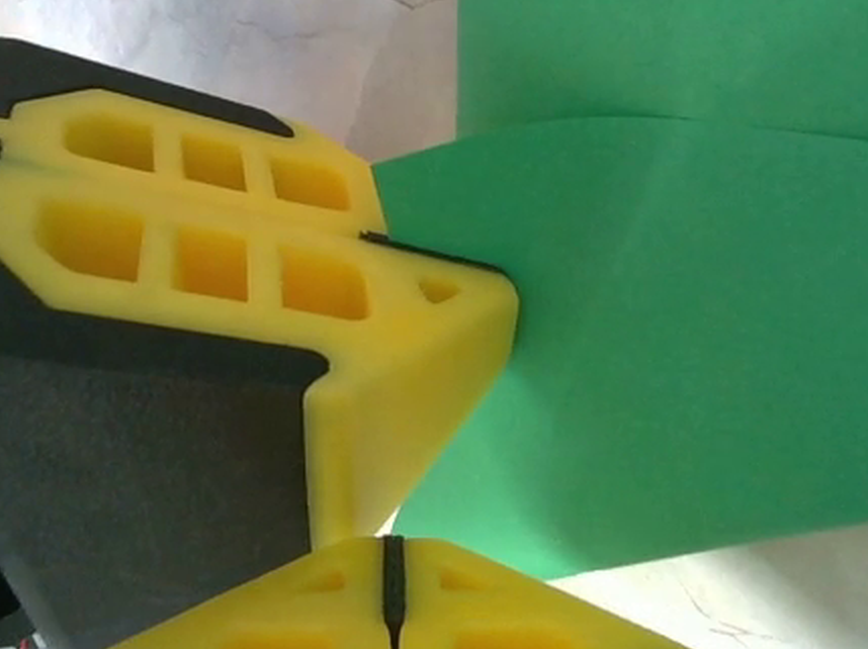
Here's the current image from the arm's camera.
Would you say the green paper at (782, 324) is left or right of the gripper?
right
